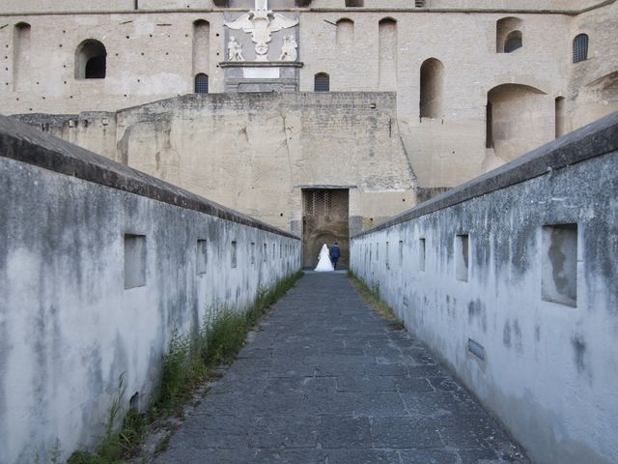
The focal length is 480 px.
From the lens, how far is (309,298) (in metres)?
10.2

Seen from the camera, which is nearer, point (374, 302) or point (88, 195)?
point (88, 195)

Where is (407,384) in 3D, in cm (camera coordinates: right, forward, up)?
(85, 411, -131)

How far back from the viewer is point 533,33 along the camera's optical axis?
1112 inches

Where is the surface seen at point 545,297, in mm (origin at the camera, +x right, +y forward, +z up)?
(1282, 2592, -354)

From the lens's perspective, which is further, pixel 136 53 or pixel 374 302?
pixel 136 53

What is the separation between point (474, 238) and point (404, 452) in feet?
5.75

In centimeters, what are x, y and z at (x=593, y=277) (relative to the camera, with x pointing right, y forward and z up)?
(125, 210, -20)

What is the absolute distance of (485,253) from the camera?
3533 millimetres

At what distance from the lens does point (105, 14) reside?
1139 inches

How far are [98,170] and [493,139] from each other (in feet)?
103

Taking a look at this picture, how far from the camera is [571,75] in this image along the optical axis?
2808 cm

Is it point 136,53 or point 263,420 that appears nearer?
point 263,420

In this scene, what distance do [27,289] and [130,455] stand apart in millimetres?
1265

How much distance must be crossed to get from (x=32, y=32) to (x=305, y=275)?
80.7 feet

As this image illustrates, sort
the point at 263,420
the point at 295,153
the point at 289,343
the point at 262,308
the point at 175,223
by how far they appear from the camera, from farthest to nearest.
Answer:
the point at 295,153
the point at 262,308
the point at 289,343
the point at 175,223
the point at 263,420

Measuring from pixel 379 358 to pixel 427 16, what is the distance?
27.8 meters

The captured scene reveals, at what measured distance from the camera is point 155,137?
2106 cm

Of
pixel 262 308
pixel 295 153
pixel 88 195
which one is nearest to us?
pixel 88 195

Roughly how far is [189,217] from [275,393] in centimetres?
172

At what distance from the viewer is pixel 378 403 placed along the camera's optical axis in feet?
11.9

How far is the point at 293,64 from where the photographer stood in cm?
2806

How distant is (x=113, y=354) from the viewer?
109 inches
